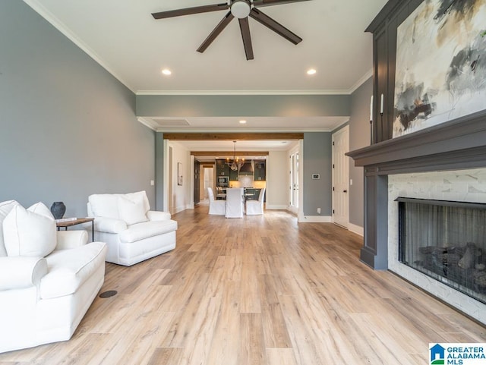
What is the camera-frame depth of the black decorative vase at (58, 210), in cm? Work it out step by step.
Edges: (58, 201), (58, 219)
True size across the view ≈ 20.9 cm
Size in pixels = 219 - 201 = 18 px
Focal length ≈ 220 px
Distance = focal length × true size / size in pixels = 220 × 20.9 / 18 = 255.4 cm
